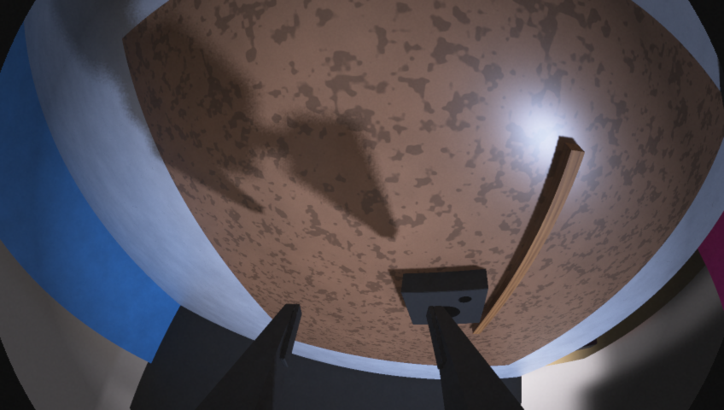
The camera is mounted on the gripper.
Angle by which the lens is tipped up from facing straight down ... 44 deg
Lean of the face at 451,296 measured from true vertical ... 90 deg
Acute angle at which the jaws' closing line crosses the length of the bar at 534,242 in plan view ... 82 deg
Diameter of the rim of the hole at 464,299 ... 0.01 m
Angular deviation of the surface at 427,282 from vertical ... 0 deg
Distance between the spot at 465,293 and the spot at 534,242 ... 0.06 m
